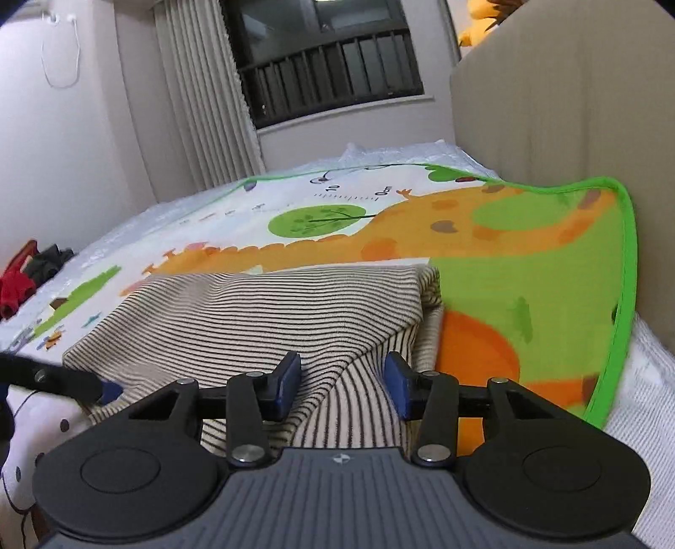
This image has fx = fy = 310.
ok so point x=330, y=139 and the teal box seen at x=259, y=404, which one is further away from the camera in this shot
I don't see a teal box.

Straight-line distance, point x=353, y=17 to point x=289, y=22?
Roughly 0.49 meters

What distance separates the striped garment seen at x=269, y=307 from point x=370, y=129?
Roughly 2.11 meters

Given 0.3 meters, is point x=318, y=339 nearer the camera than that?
Yes

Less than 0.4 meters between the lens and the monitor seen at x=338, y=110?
This image doesn't seem to have a monitor in it.

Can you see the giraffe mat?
Yes

